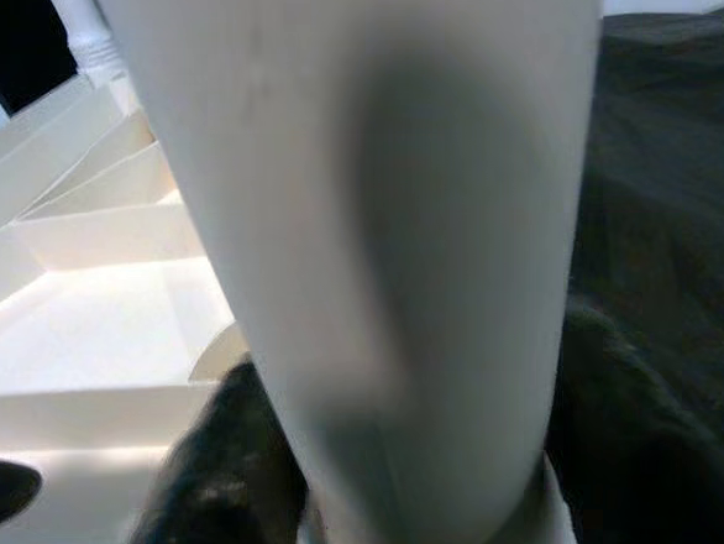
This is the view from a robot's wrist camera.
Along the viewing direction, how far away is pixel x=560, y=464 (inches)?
Approximately 2.5 in
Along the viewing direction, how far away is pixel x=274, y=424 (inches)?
Approximately 2.5 in
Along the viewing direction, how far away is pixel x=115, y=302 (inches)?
Approximately 10.5 in
